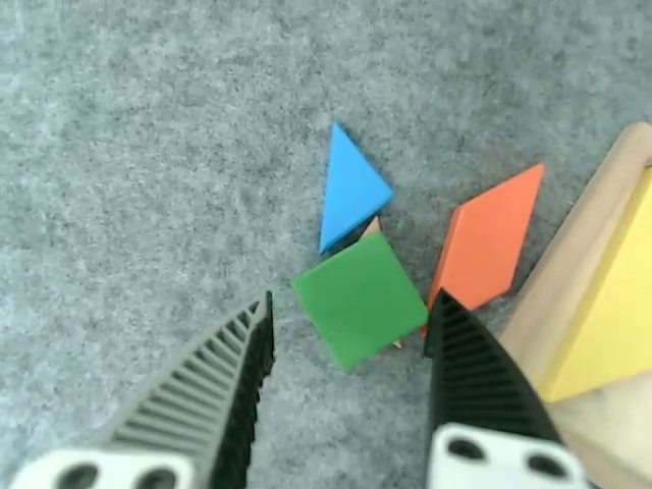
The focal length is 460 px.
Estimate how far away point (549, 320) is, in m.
0.157
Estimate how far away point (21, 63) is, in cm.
15.0
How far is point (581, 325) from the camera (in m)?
0.153
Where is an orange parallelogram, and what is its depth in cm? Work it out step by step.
Location: (488, 239)
Endpoints: (450, 224), (522, 247)
Apparent size = √((522 − 450)² + (247 − 224)²) = 76 px
Actual size ≈ 2.4 cm
Depth = focal length × actual size / apparent size = 460 × 2.4 / 76 = 14.5 cm
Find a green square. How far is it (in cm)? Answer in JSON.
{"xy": [359, 297], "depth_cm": 14.1}
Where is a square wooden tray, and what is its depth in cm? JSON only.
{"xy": [571, 265], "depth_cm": 15.7}
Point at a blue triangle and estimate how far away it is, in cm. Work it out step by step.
Location: (351, 195)
Endpoints: (325, 188), (392, 195)
Apparent size = √((392 − 325)² + (195 − 188)²) = 67 px
Actual size ≈ 2.2 cm
Depth = focal length × actual size / apparent size = 460 × 2.2 / 67 = 15.1 cm
